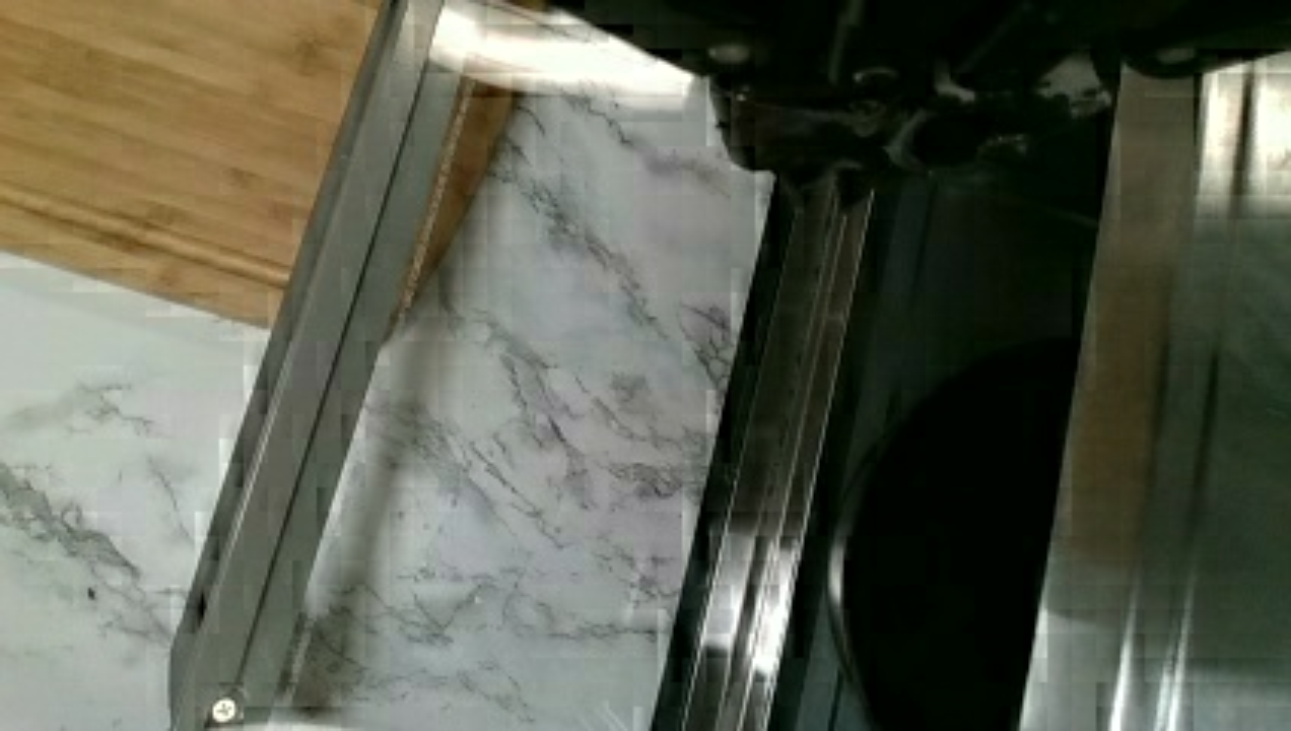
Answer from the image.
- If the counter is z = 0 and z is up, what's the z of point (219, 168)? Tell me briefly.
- It's 18 mm up.
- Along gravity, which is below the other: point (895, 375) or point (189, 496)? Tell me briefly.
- It's point (189, 496).
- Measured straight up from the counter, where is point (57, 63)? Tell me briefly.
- It's 18 mm up.
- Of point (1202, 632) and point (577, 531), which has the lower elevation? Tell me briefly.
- Point (577, 531) is lower.
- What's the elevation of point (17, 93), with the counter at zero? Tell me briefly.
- Its height is 18 mm.
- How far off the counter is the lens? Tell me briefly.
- The camera is at 376 mm.
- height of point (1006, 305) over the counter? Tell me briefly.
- Its height is 27 mm.
